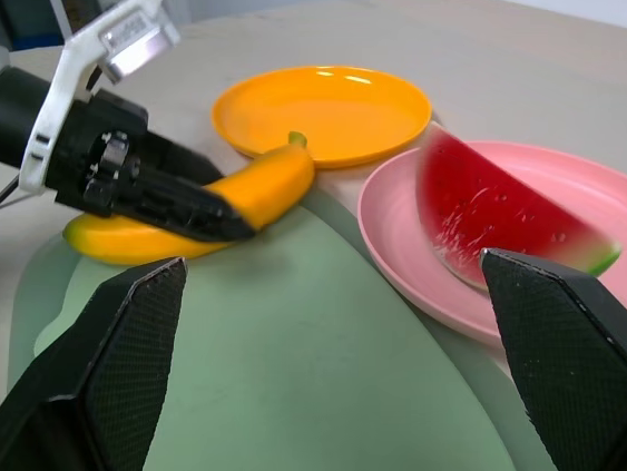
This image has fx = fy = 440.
**Question:** Estimate the true distance between the spot at pixel 379,376 and the spot at pixel 178,206. Give it in cm.
**Answer:** ~12.7 centimeters.

**Question:** From the camera's point of view, how much farther is the spot at pixel 600,217 than the spot at pixel 379,376 (cm)?
**Answer:** ~7.5 centimeters.

**Question:** Looking at this photo, what's the depth of the spot at pixel 479,167 (cm)?
**Answer:** ~23.6 centimeters.

